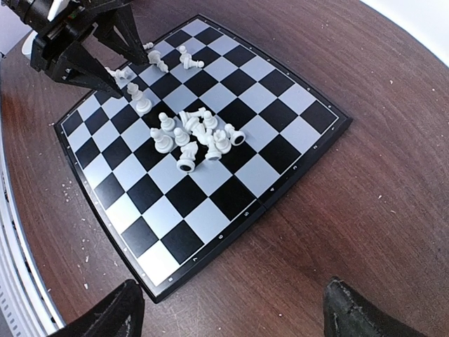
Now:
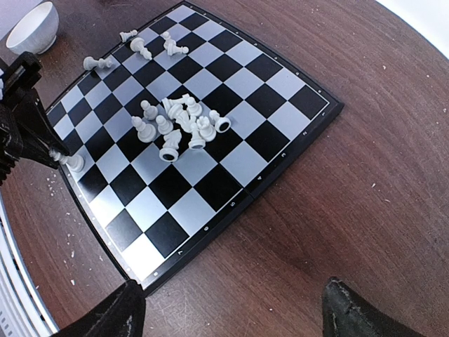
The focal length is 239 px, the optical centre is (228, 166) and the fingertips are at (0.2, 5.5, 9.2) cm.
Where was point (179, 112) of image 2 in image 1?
[196, 125]
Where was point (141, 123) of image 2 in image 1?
[159, 134]
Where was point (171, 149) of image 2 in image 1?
[188, 161]
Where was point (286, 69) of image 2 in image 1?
[298, 84]
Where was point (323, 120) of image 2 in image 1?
[333, 134]
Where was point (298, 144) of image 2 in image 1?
[309, 158]
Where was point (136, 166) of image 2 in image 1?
[153, 176]
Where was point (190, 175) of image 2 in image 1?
[206, 186]
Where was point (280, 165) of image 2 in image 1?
[292, 177]
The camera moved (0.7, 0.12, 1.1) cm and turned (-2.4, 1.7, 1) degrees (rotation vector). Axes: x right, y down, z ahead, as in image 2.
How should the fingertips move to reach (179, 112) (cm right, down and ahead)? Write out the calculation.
Match in image 1: (196, 125)
Lens distortion: small
With the camera's turn undone = (196, 125) rotated by (2.4, -1.7, -1) degrees = (188, 115)
Shift in x = 188 - 179 = 9 px, too small to triangulate
Depth by eye ≈ 22.2 cm
Right of the camera ≈ -4.6 cm
Down from the camera ≈ -5.2 cm
Offset = (right, down, depth) - fingertips = (-4.6, -5.2, 22.2) - (0.2, 5.5, 9.2) = (-4.8, -10.7, 13.0) cm
If I closed now, would that point be between the fingertips? no
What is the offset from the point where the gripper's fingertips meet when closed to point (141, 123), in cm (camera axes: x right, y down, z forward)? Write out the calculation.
Match in image 1: (159, 134)
Lens distortion: small
With the camera's turn undone = (159, 134) rotated by (2.4, -1.7, -1) degrees = (150, 125)
Shift in x = 150 - 141 = 9 px, too small to triangulate
Depth by eye ≈ 22.2 cm
Right of the camera ≈ -8.6 cm
Down from the camera ≈ -4.3 cm
Offset = (right, down, depth) - fingertips = (-8.6, -4.3, 22.2) - (0.2, 5.5, 9.2) = (-8.8, -9.8, 13.0) cm
If I closed now, would that point be between the fingertips? no
